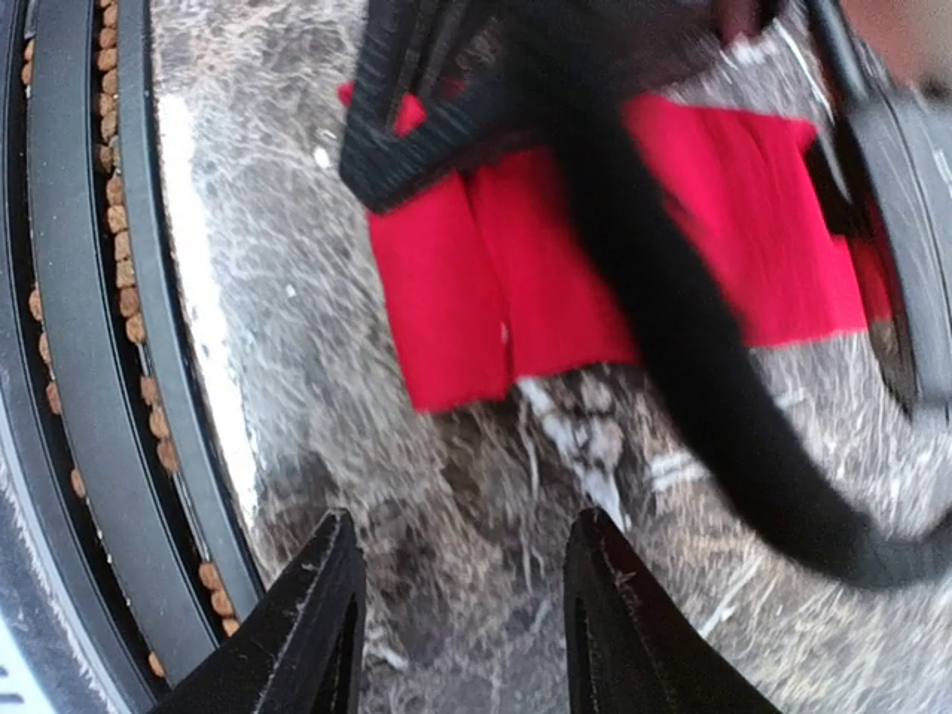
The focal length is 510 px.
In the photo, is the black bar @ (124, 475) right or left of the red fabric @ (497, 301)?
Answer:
Left
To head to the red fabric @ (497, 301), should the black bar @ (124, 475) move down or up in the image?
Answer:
Up
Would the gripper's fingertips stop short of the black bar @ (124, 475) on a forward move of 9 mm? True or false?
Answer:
True
